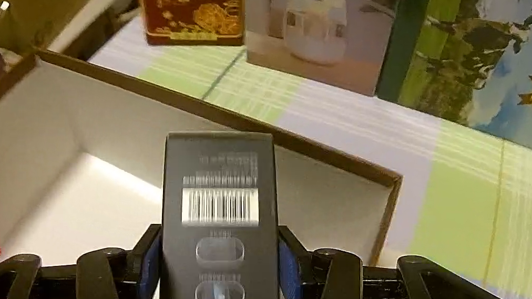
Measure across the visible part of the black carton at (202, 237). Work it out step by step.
Real size ~ 3.6 cm
Opposite edges: (162, 237), (277, 237)
Apparent size = 277 - 162 = 115 px
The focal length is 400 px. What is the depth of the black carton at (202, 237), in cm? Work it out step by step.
Depth = focal length * real size / apparent size = 400 * 3.6 / 115 = 12.5 cm
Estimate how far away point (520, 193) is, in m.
0.279
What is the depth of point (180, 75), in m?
0.396
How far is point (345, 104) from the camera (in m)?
0.358
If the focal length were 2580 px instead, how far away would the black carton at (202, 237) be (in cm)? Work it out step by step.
Depth = focal length * real size / apparent size = 2580 * 3.6 / 115 = 80.8 cm
